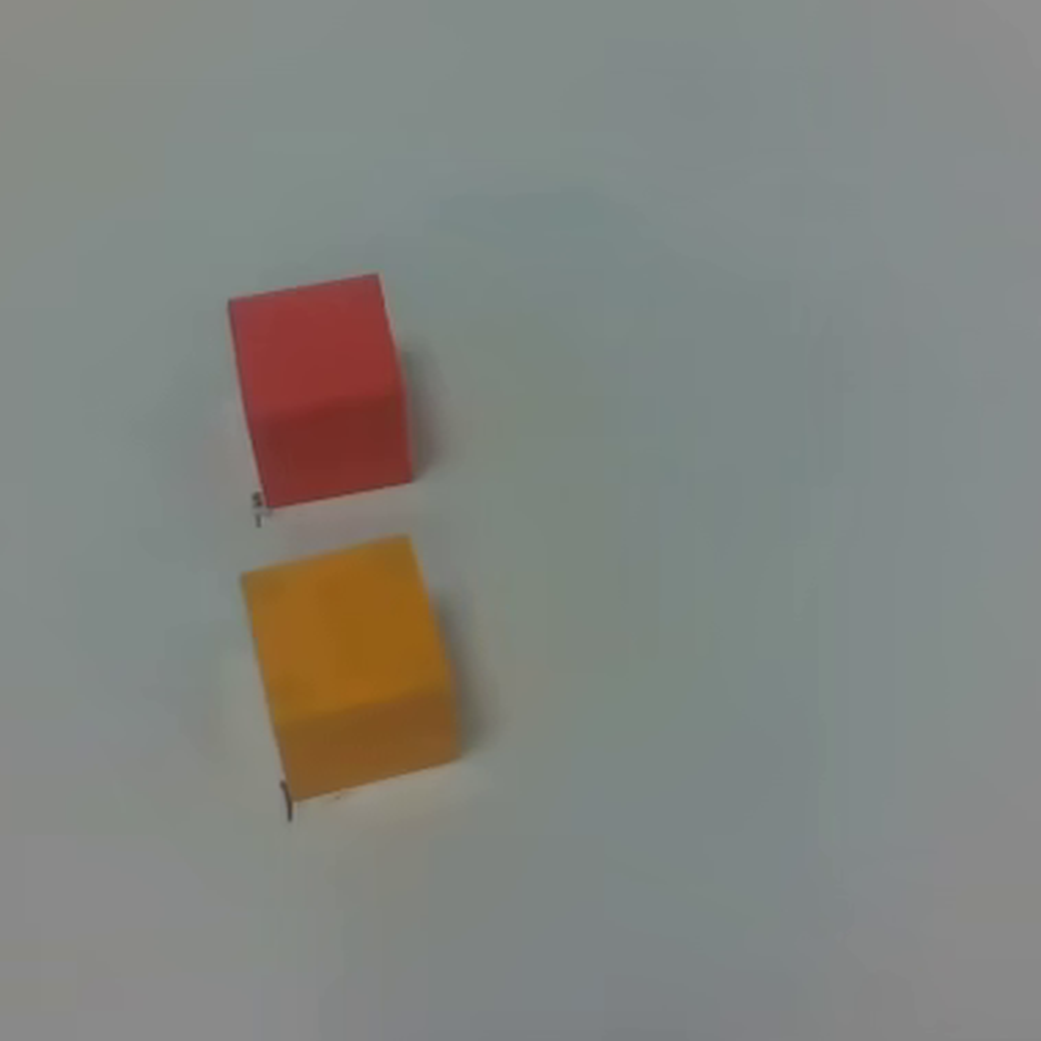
Q1. Once the picture is rotated 180 degrees, which would have the larger top-origin y pixel value, the red block at <322, 377> or the orange cube at <352, 657>?
A1. the red block

Q2. Picture a shutter sliding up over the image from the bottom. Which gets covered first: the orange cube at <352, 657> or the red block at <322, 377>?
A2. the orange cube

